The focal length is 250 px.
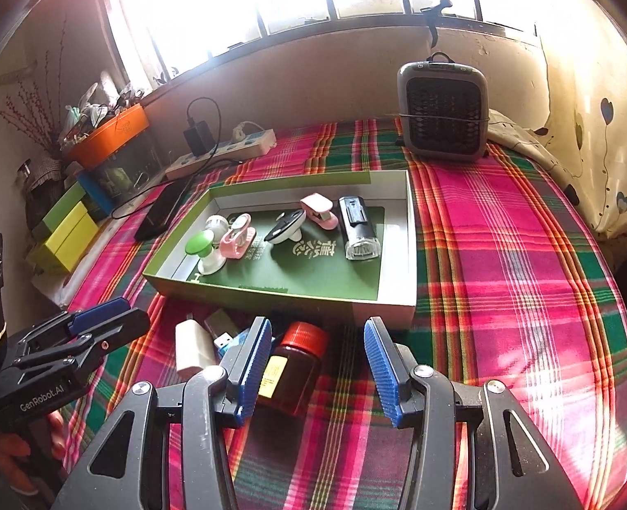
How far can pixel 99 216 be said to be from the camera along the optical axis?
0.495 metres

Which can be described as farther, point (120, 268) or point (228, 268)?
point (120, 268)

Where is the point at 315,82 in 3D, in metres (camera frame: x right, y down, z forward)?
(0.002, -0.335, 0.411)

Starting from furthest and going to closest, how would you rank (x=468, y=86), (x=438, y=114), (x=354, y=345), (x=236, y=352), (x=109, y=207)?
(x=109, y=207), (x=438, y=114), (x=468, y=86), (x=354, y=345), (x=236, y=352)

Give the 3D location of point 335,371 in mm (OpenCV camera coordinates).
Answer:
(14, 75, 151)

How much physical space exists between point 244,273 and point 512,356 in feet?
0.752

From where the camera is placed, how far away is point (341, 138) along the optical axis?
1.313ft

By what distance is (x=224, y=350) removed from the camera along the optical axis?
0.476 ft

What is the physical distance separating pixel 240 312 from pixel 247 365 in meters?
0.118

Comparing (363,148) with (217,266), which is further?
(363,148)

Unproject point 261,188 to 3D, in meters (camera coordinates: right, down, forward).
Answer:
(-0.060, -0.077, 0.282)

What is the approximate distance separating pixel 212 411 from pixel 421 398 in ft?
0.215

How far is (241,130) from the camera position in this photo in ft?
1.481

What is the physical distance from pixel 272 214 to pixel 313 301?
156 mm

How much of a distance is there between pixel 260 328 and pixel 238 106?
1.739 feet

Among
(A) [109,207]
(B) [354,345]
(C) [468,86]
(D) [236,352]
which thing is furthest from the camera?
(A) [109,207]

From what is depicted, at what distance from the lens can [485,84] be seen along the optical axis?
7.61 inches

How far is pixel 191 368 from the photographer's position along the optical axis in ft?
0.458

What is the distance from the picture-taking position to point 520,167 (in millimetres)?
252

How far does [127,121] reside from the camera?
43.1 cm

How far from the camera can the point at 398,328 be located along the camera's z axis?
15.8cm

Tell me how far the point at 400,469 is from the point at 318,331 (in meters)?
0.101

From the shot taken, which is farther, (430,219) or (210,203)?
(210,203)
